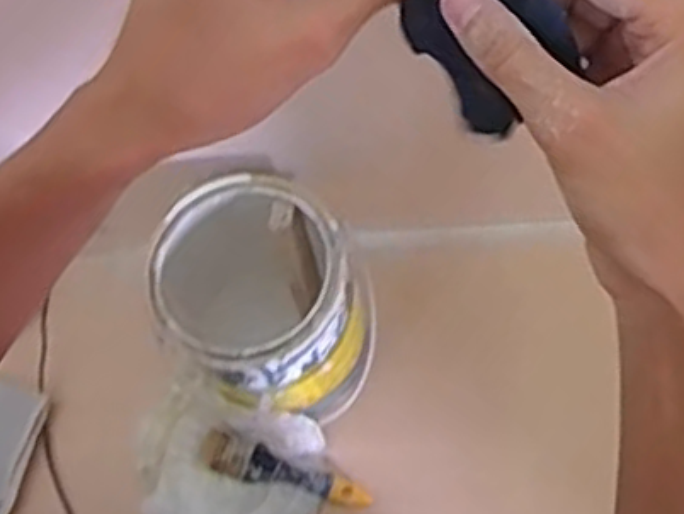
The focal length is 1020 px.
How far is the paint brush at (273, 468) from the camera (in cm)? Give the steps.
Edges: (202, 441), (368, 507)
Real span across the view ≈ 17.7 cm
Span in the image = √((368 - 202)² + (507 - 441)²) = 179 px
Depth = focal length × real span / span in the image = 1020 × 17.7 / 179 = 100.9 cm
